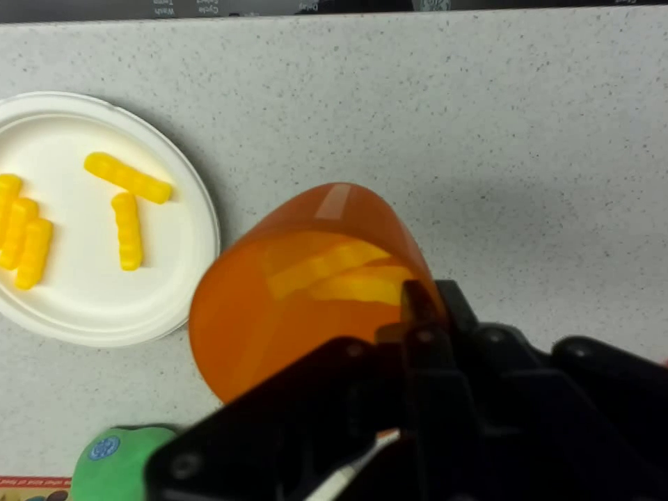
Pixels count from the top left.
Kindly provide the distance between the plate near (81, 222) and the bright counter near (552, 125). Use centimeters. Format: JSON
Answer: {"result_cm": 31.0}
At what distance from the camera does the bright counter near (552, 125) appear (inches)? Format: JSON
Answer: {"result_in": 12.5}
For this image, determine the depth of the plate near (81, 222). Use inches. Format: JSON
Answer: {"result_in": 13.4}
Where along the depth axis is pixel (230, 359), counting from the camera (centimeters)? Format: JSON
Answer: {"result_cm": 17.6}
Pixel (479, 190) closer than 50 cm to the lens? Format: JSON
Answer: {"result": true}
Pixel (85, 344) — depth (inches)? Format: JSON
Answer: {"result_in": 14.2}
